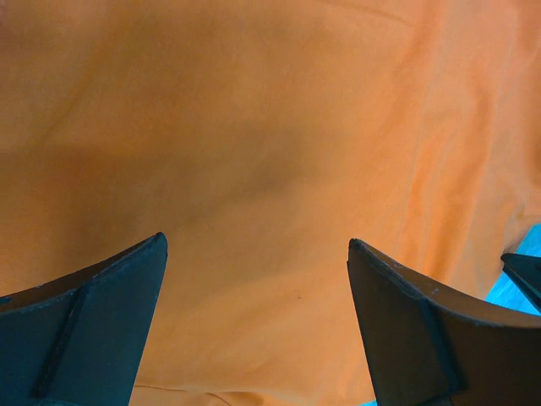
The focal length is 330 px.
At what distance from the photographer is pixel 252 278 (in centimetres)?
21.6

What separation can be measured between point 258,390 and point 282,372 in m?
0.025

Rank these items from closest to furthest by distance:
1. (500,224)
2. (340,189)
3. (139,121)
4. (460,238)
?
(139,121) → (340,189) → (460,238) → (500,224)

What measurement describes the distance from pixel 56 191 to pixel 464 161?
317mm

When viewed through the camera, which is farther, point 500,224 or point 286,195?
point 500,224

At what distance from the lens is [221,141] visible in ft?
0.546

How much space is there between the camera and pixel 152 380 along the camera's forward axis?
20.5 cm

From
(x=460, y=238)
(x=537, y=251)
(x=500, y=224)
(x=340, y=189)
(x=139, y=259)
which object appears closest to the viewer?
(x=139, y=259)

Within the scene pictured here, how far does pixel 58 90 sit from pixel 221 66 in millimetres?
68

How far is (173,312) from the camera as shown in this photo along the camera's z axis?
0.633 ft

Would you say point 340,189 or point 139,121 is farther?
point 340,189

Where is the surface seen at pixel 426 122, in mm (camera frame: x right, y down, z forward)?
(119, -63, 249)

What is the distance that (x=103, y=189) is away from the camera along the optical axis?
146mm

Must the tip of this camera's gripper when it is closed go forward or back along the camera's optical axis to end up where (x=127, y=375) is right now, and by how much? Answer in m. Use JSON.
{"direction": "back", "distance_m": 0.039}

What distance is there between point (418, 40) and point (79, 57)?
19.7 centimetres

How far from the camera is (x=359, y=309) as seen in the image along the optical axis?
0.424ft

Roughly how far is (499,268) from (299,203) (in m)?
0.417

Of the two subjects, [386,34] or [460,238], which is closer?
[386,34]

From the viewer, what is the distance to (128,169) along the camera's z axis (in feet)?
0.485

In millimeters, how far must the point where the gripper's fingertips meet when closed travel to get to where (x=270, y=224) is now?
57

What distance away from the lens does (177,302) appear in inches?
7.53

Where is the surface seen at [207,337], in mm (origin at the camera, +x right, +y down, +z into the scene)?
(-40, 87, 215)

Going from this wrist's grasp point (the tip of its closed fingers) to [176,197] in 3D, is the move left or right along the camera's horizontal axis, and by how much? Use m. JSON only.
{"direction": "left", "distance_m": 0.041}

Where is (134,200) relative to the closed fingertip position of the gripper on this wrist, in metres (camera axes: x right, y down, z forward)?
(-0.057, -0.020, 0.006)

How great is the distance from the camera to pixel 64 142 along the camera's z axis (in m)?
0.131

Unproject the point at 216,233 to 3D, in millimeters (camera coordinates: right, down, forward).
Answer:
(-30, 16, 187)
